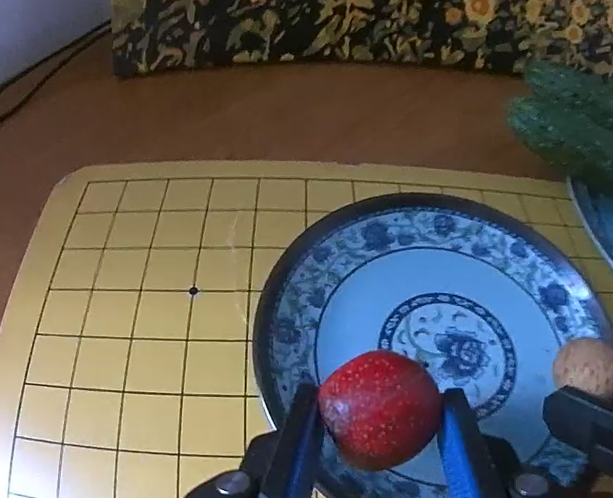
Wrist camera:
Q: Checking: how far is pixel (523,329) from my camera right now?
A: 16.8 centimetres.
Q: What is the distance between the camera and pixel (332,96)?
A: Roughly 28.3 centimetres.
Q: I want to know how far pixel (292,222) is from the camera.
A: Approximately 20.5 centimetres.
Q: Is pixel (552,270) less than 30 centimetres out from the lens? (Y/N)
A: Y
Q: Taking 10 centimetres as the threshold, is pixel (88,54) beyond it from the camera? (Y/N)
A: Y
